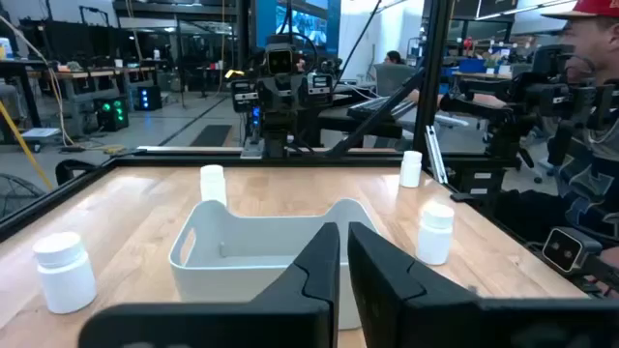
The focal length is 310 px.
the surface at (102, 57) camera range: 142.4 in
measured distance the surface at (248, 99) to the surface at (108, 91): 155.1 in
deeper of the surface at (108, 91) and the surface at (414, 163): The surface at (108, 91)
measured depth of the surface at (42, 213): 18.9 in
